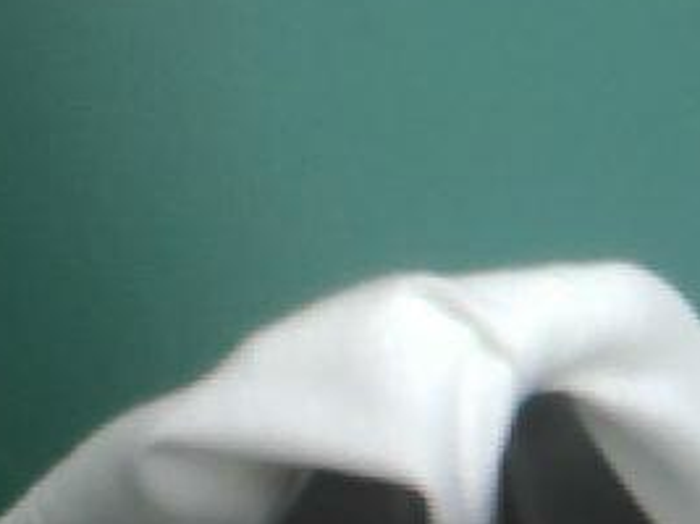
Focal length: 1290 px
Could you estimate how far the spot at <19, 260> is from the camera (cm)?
30.7 cm

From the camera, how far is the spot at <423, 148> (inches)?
12.5 in

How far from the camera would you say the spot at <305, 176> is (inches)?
12.4 in

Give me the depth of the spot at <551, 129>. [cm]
31.9 cm

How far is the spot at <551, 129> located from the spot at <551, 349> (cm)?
21.1 cm

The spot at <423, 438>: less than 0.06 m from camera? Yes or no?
no

